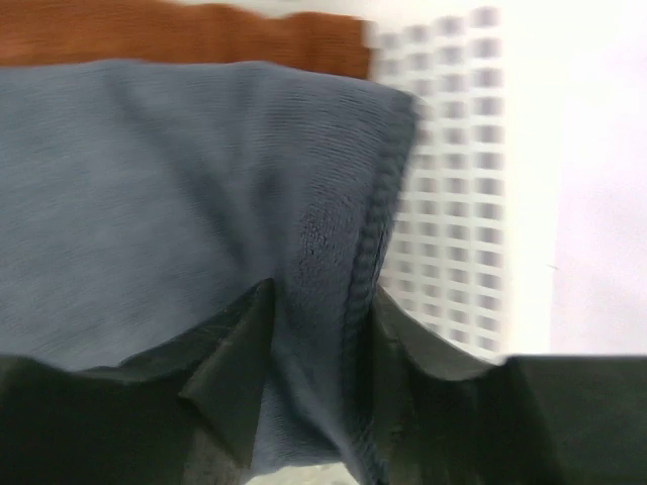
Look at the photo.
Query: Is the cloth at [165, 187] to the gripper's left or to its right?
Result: Left
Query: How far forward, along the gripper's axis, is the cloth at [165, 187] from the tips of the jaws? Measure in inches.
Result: Approximately 0.7 in
